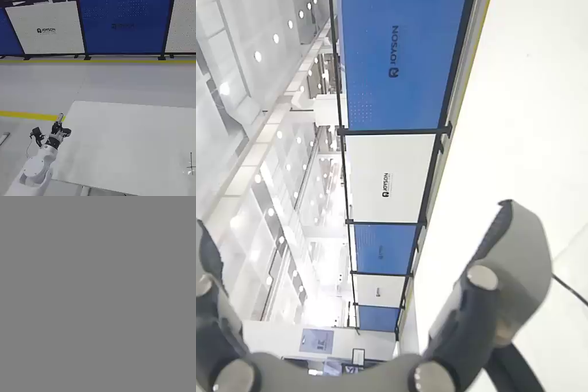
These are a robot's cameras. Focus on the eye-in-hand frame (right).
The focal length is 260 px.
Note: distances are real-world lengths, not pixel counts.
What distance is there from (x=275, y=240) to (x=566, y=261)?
5317mm

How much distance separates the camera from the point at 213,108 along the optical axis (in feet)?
11.32

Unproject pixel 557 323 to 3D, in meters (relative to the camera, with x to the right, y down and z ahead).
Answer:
(0.133, 0.106, 0.228)

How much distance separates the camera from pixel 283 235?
502.0 centimetres

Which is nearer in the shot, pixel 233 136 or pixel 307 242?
pixel 233 136

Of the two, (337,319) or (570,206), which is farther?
(337,319)

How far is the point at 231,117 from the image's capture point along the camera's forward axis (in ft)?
12.52

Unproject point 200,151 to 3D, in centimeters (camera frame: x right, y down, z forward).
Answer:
(-270.3, -63.2, 326.6)

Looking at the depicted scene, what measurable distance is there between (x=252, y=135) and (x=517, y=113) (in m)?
4.79

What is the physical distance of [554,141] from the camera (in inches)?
9.37

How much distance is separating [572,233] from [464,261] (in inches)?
9.49

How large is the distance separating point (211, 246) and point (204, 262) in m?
0.01

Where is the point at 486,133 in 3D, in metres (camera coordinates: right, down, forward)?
(0.125, -0.084, 0.368)

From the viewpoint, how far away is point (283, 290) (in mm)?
4891

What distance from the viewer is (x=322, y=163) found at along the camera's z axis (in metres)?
5.49

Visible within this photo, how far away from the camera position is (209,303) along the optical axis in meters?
0.07

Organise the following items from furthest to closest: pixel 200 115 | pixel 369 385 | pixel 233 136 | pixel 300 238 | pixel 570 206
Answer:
1. pixel 300 238
2. pixel 233 136
3. pixel 200 115
4. pixel 570 206
5. pixel 369 385

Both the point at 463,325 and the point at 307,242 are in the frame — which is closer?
the point at 463,325

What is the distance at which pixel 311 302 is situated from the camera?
5.36 metres

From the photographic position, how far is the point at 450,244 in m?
0.52

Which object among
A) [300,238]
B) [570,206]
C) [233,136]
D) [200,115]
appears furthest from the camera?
[300,238]

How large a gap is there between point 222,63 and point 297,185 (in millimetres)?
2491

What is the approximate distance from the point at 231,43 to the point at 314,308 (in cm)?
511.5
